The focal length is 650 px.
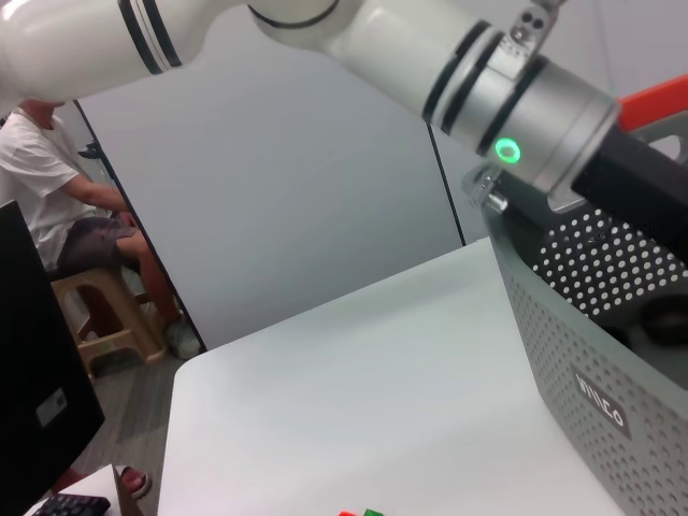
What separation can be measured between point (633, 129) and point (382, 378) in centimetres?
30.8

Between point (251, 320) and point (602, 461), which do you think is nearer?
point (602, 461)

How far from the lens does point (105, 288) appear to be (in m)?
2.384

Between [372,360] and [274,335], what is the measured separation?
6.51 inches

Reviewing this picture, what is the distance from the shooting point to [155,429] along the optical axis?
2084mm

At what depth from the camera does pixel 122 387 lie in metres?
2.416

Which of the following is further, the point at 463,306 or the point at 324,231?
the point at 324,231

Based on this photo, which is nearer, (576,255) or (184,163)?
(576,255)

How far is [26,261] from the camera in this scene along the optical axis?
0.847 metres

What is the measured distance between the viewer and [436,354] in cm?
62.8

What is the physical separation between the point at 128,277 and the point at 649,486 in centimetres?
246.9

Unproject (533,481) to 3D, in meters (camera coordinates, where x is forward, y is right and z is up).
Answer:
(0.454, 0.127, -0.151)

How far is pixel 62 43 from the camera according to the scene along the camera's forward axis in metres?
0.356

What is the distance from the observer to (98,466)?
201.8cm

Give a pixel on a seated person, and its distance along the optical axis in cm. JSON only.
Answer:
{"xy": [63, 205], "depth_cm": 221.6}

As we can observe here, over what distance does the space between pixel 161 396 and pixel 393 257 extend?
5.283 feet

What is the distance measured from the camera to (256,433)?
616 millimetres

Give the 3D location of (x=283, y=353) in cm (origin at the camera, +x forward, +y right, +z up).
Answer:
(73.3, -7.5, -10.2)
